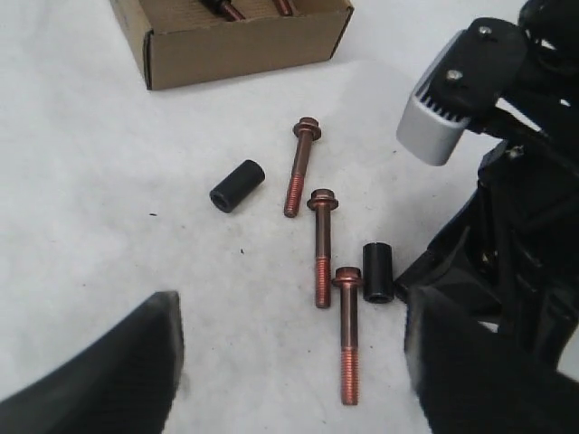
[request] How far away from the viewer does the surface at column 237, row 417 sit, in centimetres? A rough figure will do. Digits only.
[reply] 22
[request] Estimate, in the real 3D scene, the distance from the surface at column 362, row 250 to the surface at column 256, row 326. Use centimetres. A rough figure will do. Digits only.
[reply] 9
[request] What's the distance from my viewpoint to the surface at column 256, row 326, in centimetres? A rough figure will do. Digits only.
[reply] 25
